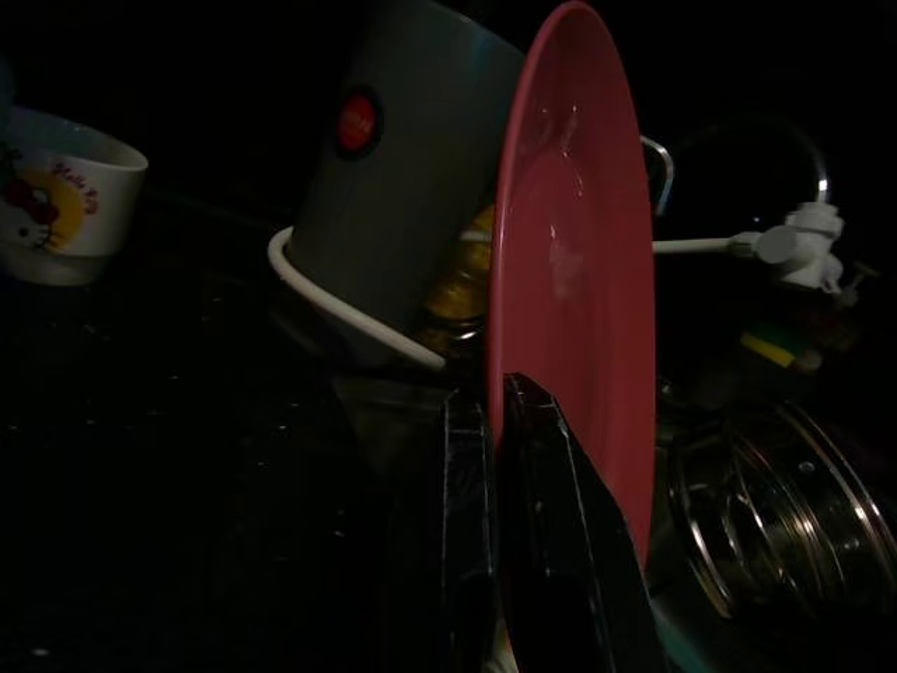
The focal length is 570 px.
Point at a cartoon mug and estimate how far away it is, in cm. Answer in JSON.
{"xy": [65, 195], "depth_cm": 30.6}
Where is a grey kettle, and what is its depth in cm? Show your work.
Position in the image: (400, 167)
Edges: (329, 135), (485, 190)
Size in pixels = √((485 - 329)² + (190 - 135)²) = 165 px
Actual size ≈ 11.1 cm
Depth = focal length × actual size / size in pixels = 570 × 11.1 / 165 = 38.3 cm
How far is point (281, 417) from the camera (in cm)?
32.6
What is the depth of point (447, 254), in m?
0.429
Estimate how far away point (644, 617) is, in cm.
6.3
